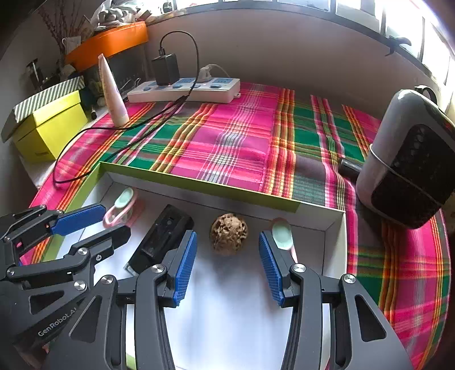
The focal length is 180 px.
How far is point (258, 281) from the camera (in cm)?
11.6
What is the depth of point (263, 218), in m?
0.142
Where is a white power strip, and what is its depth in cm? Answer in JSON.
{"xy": [185, 91], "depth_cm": 28.1}
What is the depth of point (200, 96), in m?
0.279
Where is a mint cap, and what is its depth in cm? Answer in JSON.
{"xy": [125, 196], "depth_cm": 14.1}
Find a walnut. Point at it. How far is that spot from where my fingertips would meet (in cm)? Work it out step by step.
Where the fingertips would meet: at (227, 239), depth ≈ 12.9 cm
Walnut: at (228, 238), depth ≈ 11.1 cm
Ahead = object depth - fingertip depth = 11.1 - 12.9 = -1.8 cm
Right of the fingertips ≈ 0.1 cm
Down from the fingertips ≈ -0.6 cm
Total distance = √(ahead² + right² + down²) = √((-1.8)² + 0.1² + (-0.6)²) = 1.9 cm
